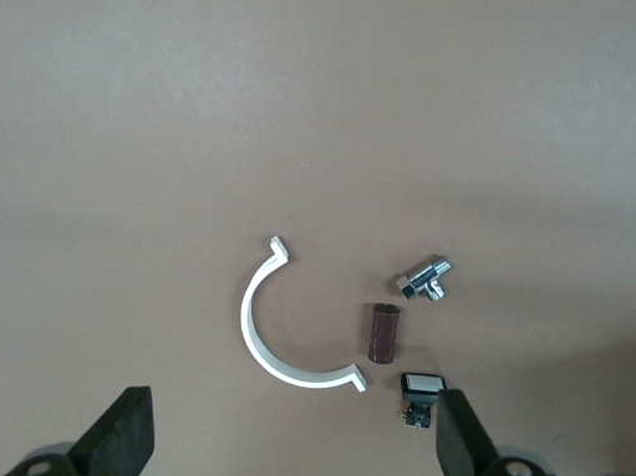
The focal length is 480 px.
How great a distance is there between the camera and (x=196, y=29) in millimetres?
487

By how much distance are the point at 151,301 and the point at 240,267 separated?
0.114 meters

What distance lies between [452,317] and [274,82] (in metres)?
0.321

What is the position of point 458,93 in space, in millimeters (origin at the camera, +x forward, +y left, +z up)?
(487, -143, 147)

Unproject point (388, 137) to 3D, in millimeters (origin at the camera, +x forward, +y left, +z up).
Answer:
(501, -74, 105)

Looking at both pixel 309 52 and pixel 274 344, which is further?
pixel 274 344

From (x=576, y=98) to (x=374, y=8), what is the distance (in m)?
0.225

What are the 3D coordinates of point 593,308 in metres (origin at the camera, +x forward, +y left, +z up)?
(0.531, -0.307, -0.079)

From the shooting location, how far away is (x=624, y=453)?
1.867ft

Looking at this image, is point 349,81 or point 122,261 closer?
point 349,81

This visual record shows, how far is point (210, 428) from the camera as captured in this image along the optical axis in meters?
0.591

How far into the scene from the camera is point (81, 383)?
588 mm

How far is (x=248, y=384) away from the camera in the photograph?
57.5cm

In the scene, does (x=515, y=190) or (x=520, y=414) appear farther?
(x=520, y=414)

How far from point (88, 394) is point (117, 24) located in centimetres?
42.8

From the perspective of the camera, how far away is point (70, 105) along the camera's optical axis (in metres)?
0.512

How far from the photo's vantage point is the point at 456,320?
1.779 ft

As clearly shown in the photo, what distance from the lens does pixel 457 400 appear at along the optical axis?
14.0 centimetres

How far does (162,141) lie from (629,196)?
0.499 metres

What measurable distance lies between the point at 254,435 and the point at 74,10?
0.514m

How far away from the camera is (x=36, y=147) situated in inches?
20.63
